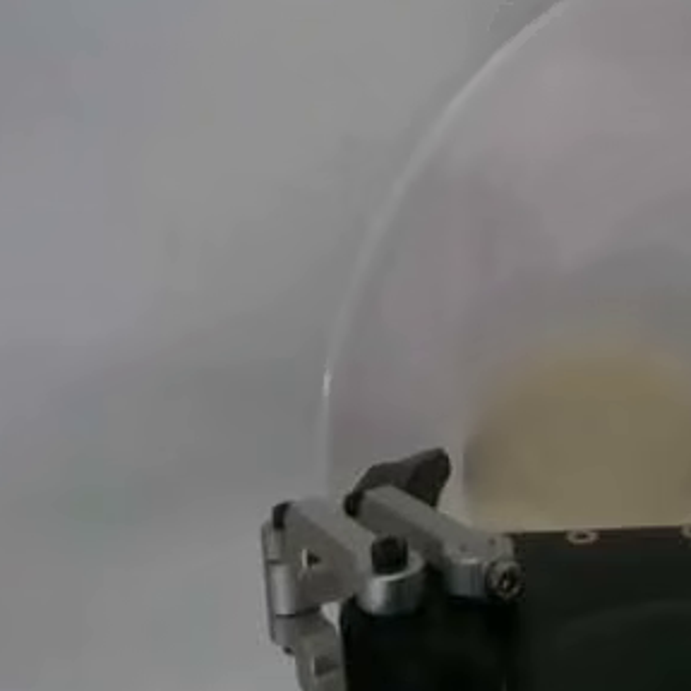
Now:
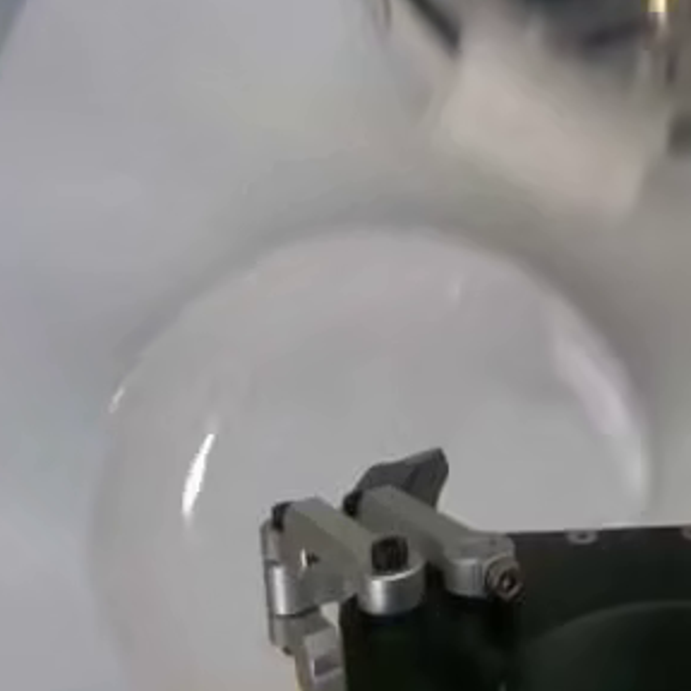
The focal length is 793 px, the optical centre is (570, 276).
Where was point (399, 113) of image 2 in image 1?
out of view
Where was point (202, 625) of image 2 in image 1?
out of view
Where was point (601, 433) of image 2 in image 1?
out of view
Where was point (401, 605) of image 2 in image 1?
on the gripper
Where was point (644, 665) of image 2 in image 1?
on the gripper
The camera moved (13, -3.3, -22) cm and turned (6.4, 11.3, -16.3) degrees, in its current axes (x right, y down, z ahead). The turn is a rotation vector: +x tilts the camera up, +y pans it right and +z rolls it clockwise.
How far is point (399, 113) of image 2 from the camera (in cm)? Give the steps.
Match in image 1: out of view, so can't triangulate
Depth ≈ 47.7 cm
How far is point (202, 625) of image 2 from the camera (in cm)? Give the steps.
Match in image 1: out of view, so can't triangulate
Depth ≈ 44.1 cm
